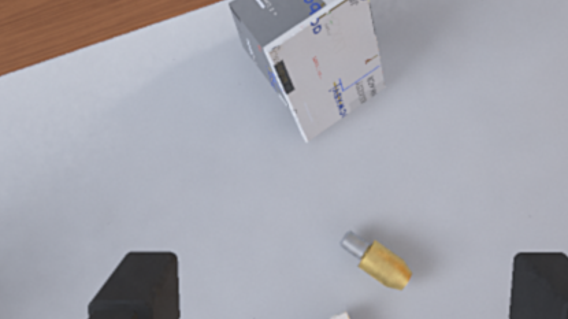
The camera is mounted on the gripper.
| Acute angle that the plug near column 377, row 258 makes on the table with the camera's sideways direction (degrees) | 36 |
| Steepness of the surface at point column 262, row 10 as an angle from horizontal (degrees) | 0 |
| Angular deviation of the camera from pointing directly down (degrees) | 13 |
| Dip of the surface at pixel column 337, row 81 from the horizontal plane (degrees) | 69 |
